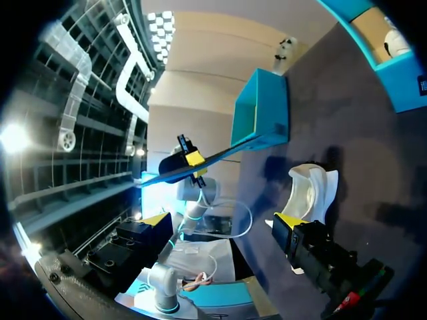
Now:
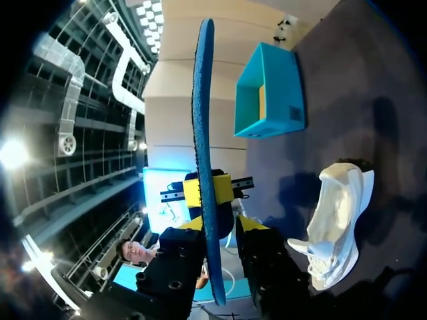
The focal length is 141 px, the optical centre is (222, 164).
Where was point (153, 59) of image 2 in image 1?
[158, 66]
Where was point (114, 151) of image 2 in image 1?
[111, 153]
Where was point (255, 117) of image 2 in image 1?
[249, 131]
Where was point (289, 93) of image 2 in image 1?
[277, 113]
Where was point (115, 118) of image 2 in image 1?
[116, 121]
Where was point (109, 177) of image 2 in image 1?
[104, 179]
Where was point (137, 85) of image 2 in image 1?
[139, 91]
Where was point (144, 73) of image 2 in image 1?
[148, 79]
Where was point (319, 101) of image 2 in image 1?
[300, 119]
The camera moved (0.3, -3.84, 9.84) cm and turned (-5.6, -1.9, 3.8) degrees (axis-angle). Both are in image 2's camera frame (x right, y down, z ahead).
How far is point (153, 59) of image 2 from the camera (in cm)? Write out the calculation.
In image 1: (158, 66)
Lens distortion: too large to triangulate
Depth by eye ~ 450.8 cm
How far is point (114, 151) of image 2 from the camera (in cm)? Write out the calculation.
In image 1: (111, 153)
Lens distortion: too large to triangulate
Depth by eye ~ 478.5 cm
